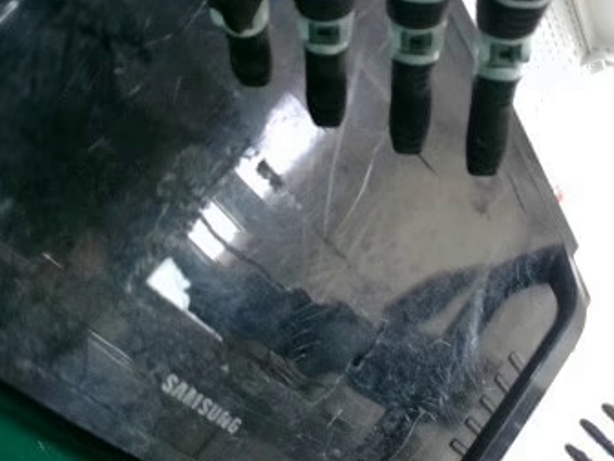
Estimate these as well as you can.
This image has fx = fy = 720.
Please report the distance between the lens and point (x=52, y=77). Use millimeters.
Close to 212 mm.
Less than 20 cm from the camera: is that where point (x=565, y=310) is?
No.
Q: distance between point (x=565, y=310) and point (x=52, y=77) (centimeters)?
Looks like 35.8 cm.
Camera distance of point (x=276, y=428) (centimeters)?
Maybe 32.2 cm.
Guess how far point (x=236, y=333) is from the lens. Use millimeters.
It's roughly 290 mm from the lens.
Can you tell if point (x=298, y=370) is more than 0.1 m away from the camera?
Yes.
